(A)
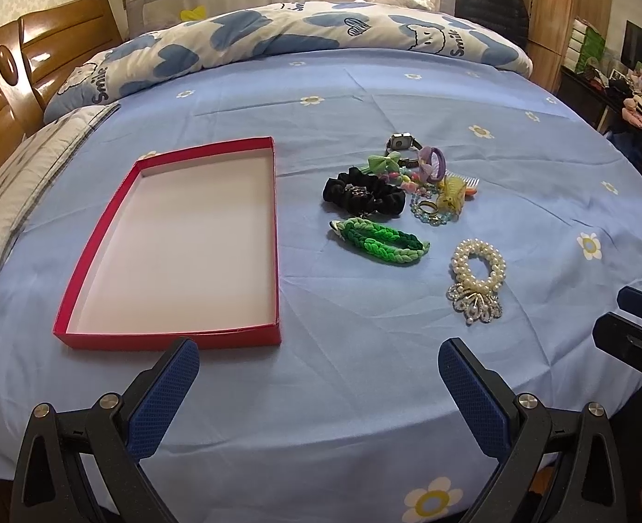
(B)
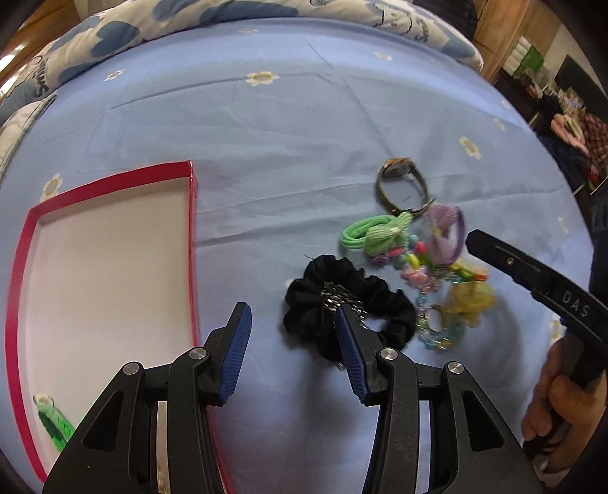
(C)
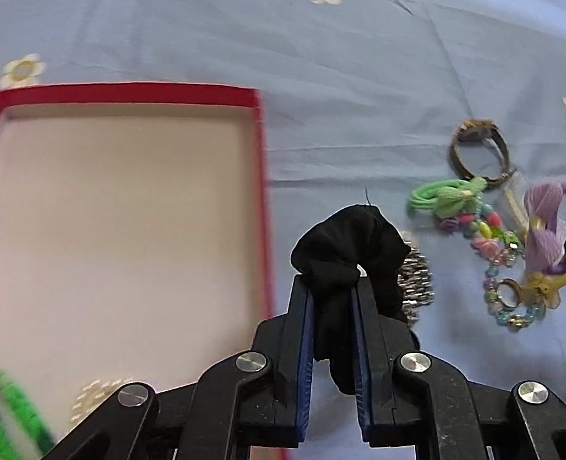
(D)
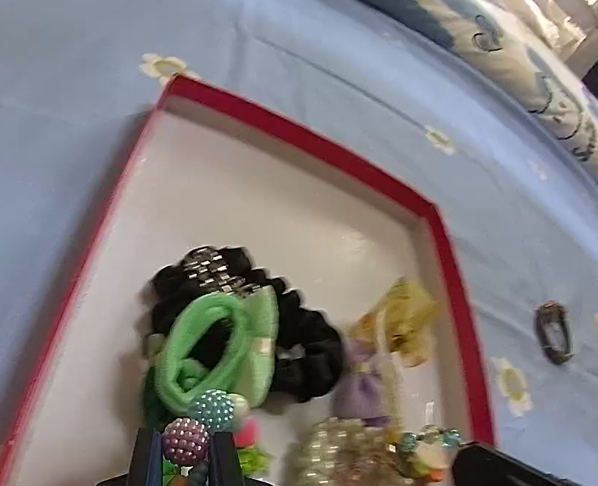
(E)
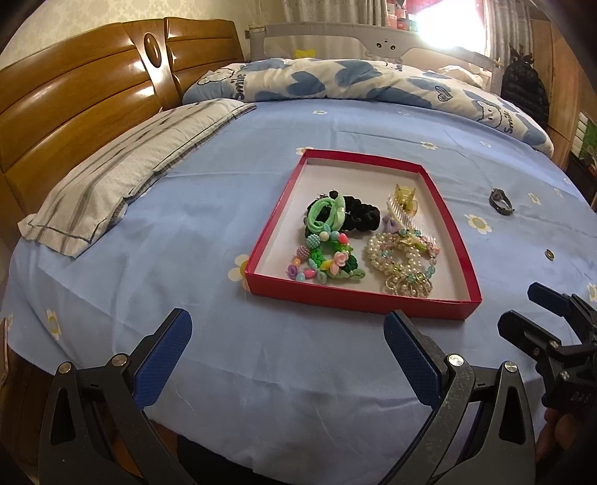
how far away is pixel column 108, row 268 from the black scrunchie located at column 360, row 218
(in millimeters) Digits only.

315

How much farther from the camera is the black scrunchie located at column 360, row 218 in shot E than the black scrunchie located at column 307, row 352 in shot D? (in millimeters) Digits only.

50

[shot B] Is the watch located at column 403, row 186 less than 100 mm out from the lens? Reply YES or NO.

NO

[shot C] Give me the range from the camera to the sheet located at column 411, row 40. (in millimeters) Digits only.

341

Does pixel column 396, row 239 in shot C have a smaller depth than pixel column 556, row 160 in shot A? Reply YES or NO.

YES

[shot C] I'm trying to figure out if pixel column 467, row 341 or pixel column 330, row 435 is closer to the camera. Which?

pixel column 330, row 435

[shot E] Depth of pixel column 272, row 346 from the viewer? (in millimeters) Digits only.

166

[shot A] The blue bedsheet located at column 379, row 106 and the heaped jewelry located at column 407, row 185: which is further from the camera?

blue bedsheet

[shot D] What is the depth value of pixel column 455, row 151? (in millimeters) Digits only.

514

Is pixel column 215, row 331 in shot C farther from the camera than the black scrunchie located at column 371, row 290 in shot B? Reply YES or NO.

YES

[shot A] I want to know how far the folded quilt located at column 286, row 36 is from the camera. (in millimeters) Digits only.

686

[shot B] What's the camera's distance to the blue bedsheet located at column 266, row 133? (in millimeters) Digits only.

211

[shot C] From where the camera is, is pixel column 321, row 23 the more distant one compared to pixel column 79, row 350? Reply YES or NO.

YES

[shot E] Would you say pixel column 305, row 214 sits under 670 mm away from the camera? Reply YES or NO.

YES

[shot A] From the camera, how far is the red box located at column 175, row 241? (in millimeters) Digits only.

269

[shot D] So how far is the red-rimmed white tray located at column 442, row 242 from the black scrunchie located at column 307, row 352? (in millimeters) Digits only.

167

